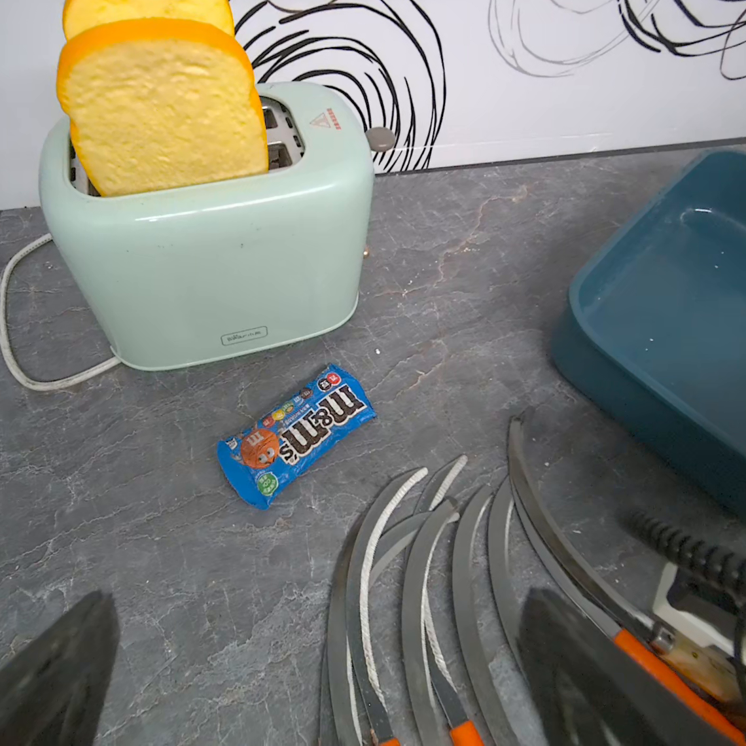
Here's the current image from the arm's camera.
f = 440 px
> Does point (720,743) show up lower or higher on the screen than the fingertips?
lower
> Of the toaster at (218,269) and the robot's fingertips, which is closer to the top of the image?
the toaster at (218,269)
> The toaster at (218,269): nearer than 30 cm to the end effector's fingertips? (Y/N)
Y
